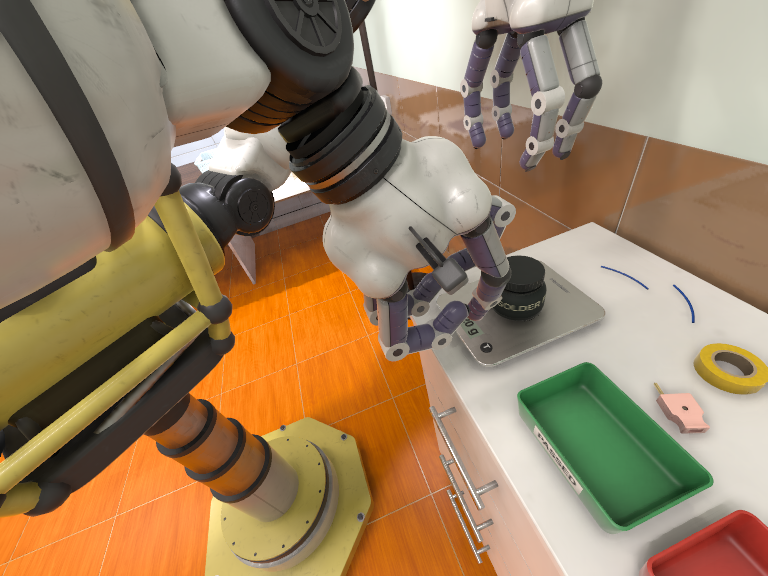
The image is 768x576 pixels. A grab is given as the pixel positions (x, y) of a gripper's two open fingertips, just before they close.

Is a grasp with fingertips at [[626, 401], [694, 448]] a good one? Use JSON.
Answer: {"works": false, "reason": "slips"}

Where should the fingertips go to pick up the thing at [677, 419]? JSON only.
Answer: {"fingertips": [[651, 409], [703, 407]]}

